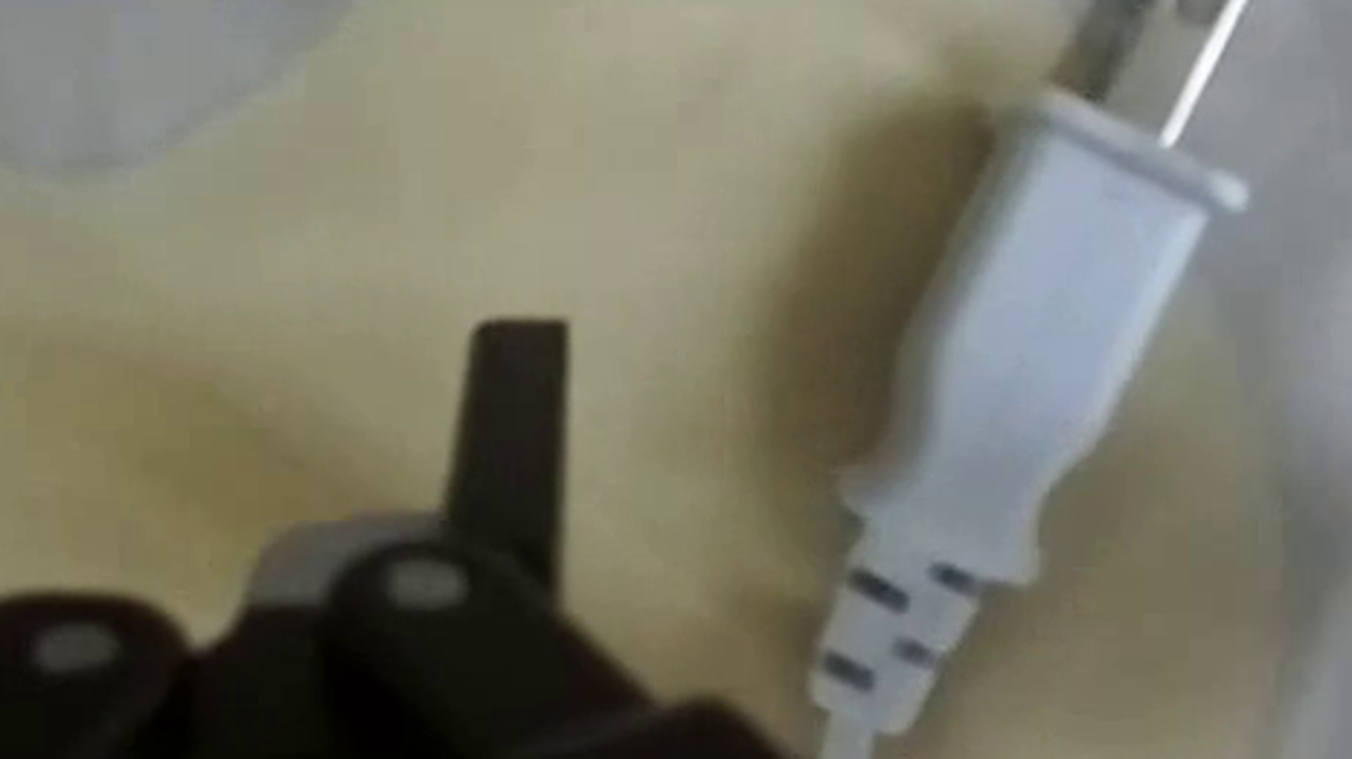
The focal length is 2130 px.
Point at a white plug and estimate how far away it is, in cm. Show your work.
Location: (1051, 318)
Endpoints: (921, 309), (1112, 419)
Size in the image = √((1112 − 921)² + (419 − 309)²) = 220 px
Real size ≈ 1.7 cm
Depth = focal length × real size ÷ size in the image = 2130 × 1.7 ÷ 220 = 16.5 cm
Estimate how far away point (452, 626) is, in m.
0.117
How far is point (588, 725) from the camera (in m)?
0.103
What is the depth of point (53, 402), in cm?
18.9
